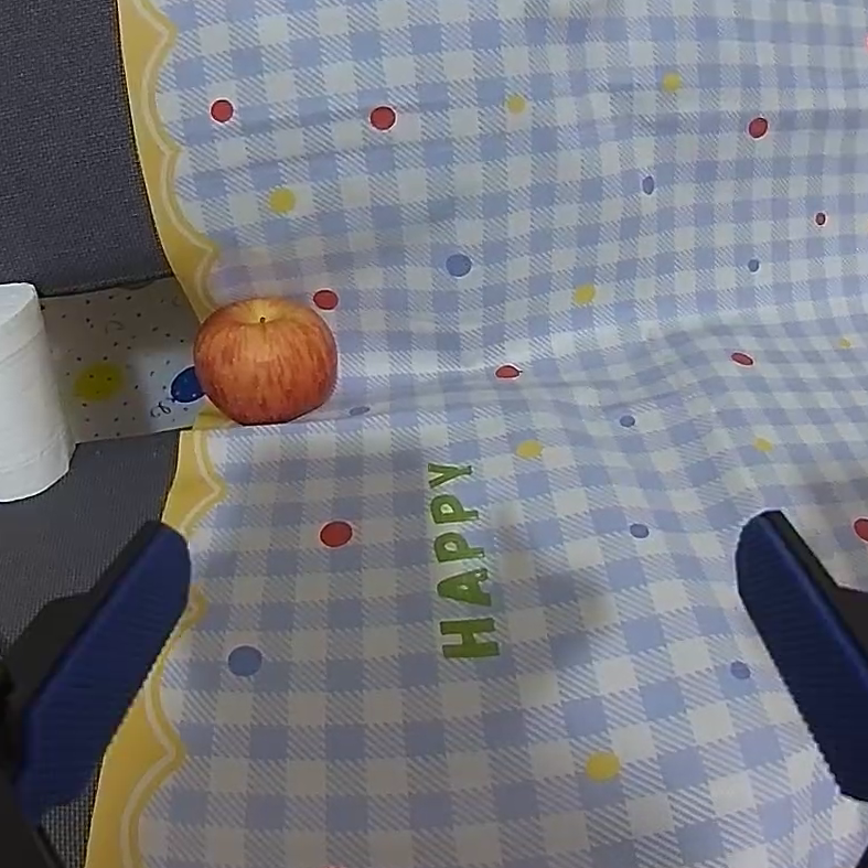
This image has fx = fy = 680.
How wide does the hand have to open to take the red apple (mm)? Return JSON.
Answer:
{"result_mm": 80}
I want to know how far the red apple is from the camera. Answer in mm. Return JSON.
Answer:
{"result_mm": 350}
